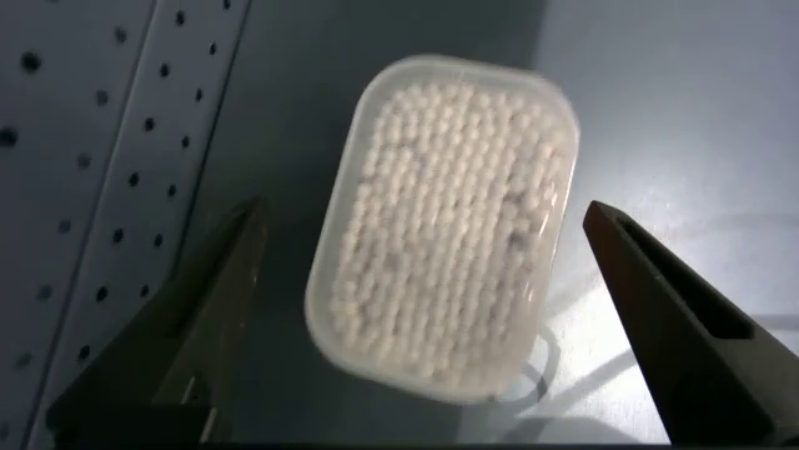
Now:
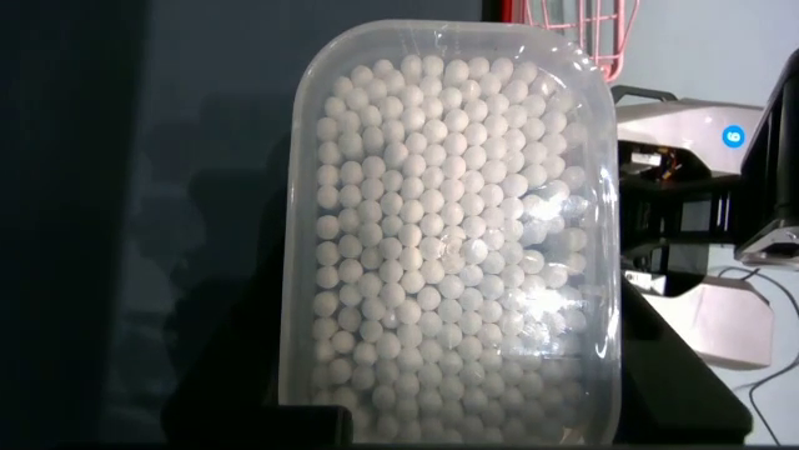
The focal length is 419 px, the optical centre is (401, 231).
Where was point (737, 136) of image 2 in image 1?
out of view
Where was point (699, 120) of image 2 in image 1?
out of view
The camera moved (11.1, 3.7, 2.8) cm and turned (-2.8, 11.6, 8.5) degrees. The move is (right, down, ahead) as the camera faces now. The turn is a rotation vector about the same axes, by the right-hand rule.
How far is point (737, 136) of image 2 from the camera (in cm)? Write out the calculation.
In image 1: out of view, so can't triangulate
Depth: about 91.6 cm
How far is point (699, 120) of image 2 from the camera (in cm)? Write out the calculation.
In image 1: out of view, so can't triangulate
Depth: about 91.6 cm
